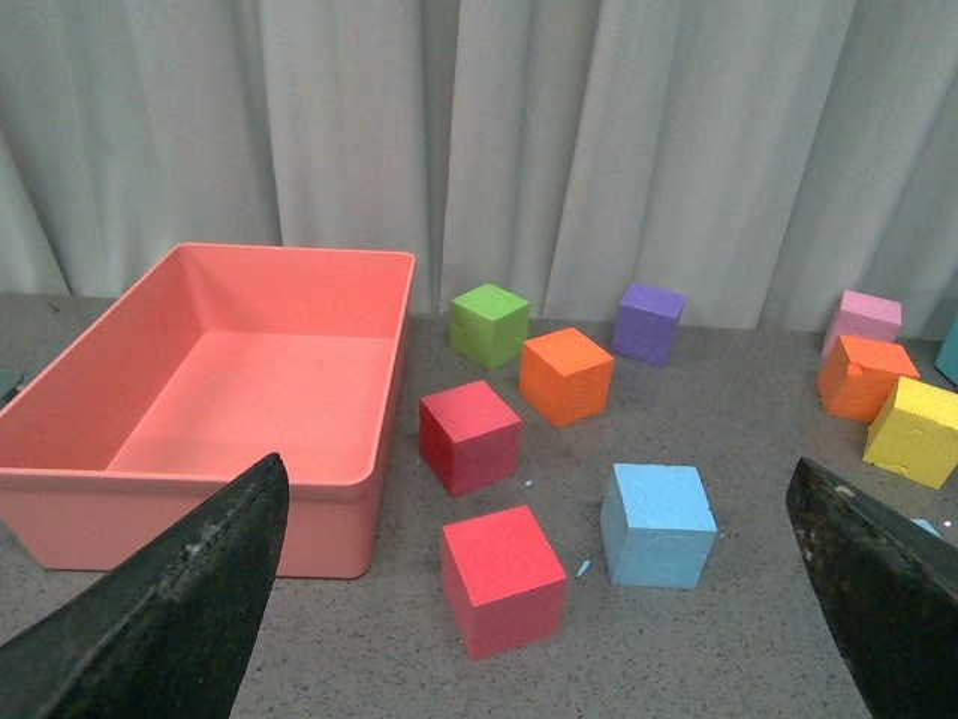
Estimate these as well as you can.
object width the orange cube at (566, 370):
8.7 centimeters.
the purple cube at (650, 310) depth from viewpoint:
63.7 centimeters.
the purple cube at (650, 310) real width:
6.3 centimeters.
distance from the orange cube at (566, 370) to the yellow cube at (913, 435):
30.5 centimeters.
